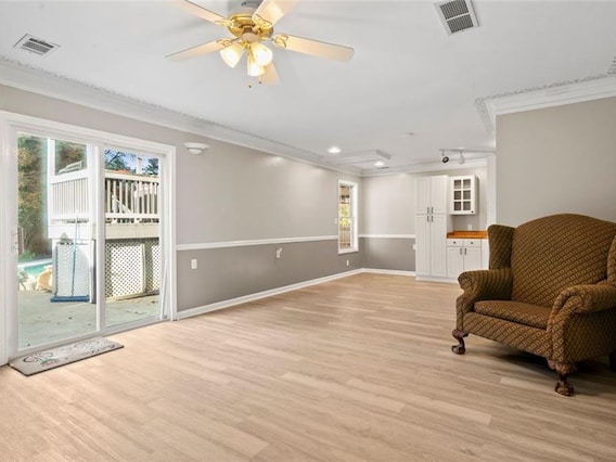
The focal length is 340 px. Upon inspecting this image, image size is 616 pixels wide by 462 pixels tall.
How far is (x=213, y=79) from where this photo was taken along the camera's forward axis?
314 centimetres

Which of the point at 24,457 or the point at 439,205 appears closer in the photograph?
the point at 24,457

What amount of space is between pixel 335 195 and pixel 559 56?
16.0 feet

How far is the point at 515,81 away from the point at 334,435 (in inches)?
130

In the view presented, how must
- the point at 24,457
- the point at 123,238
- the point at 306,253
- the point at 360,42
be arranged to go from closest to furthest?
the point at 24,457 < the point at 360,42 < the point at 123,238 < the point at 306,253

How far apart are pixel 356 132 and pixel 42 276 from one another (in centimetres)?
401

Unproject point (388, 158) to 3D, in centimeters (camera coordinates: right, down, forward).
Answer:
(157, -140, 660)

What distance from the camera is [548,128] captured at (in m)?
3.41

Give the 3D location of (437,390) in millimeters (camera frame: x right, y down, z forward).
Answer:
(873, 1075, 2277)

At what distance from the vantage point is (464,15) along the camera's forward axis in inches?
83.5

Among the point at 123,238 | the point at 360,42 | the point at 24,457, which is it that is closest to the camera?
the point at 24,457

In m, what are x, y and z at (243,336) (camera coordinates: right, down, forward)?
(-0.65, 1.07, 3.49)

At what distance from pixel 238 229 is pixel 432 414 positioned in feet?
12.0

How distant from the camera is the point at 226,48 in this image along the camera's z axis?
2.17 m

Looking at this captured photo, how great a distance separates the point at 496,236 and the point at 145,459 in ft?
10.4

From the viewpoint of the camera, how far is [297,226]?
6.24 metres

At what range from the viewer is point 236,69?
116 inches

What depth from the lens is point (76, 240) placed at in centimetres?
354

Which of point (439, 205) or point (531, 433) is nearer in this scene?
point (531, 433)

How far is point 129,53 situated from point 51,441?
8.54 feet

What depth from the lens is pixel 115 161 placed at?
12.7 ft

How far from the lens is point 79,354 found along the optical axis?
3.05 m

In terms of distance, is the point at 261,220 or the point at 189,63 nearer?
the point at 189,63
